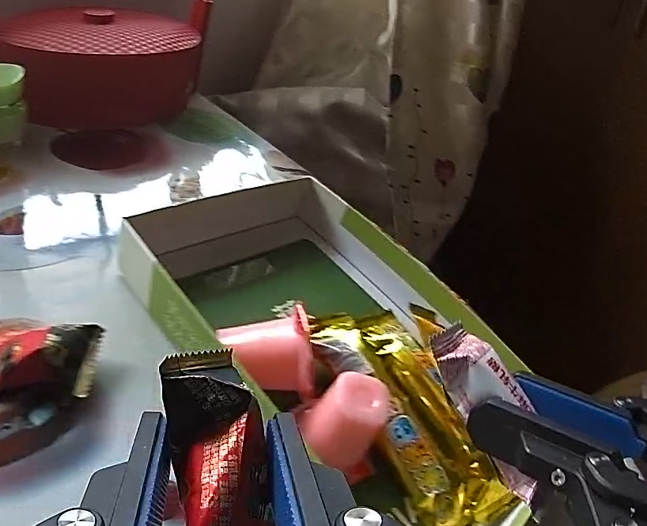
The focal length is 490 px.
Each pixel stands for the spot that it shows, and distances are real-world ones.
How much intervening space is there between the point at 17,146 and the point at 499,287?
36.52 inches

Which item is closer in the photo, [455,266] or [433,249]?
[433,249]

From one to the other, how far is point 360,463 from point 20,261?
217 millimetres

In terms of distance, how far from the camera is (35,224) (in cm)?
27.0

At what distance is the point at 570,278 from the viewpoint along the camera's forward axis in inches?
35.19

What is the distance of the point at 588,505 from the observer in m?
0.102

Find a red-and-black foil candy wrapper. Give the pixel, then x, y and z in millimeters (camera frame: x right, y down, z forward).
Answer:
(218, 470), at (-22, 46, 99)

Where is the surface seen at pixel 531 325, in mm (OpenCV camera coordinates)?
(450, 122, 968)

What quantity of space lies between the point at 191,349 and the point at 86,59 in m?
0.278

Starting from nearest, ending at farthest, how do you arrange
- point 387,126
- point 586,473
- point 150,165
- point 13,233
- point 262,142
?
1. point 586,473
2. point 13,233
3. point 150,165
4. point 262,142
5. point 387,126

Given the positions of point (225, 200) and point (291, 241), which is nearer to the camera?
point (225, 200)

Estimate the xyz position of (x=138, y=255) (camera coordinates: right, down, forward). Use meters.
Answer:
(-0.095, -0.005, 0.237)

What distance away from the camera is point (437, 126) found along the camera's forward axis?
0.688m

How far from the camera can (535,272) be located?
3.091 feet

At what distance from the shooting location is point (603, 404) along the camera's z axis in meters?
0.145

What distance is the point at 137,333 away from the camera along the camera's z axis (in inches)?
9.21

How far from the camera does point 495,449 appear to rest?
0.141 meters

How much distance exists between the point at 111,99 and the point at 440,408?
1.165 feet
